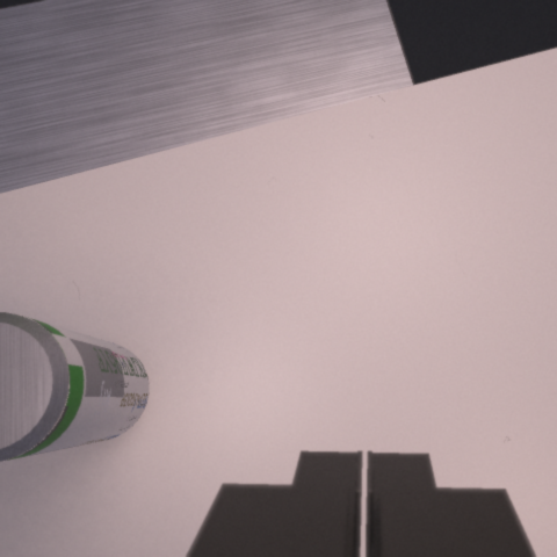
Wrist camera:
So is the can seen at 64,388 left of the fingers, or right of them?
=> left
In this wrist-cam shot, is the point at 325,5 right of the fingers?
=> no
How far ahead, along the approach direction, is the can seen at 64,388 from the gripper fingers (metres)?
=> 0.089m
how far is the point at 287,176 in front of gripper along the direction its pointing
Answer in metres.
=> 0.260m
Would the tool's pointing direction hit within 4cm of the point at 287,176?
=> no
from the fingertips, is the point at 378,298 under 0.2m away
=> no
